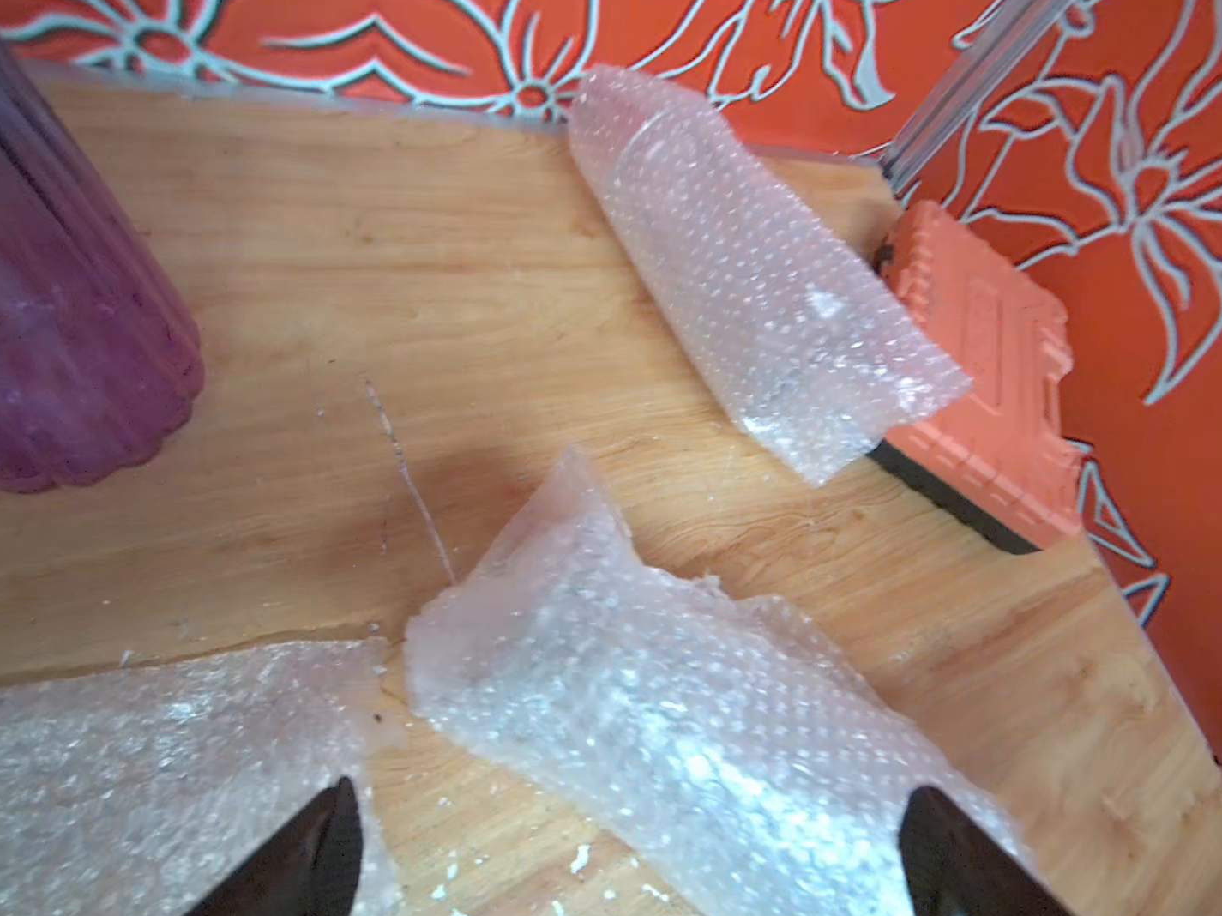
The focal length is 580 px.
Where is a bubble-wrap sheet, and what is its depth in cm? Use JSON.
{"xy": [818, 364], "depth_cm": 32.4}
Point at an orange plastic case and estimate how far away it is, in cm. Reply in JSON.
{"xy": [996, 450], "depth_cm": 42.3}
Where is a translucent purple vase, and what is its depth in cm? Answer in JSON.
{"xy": [1, 336], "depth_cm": 17.1}
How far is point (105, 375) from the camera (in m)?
0.205
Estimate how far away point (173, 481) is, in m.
0.254
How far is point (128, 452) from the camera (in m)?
0.233
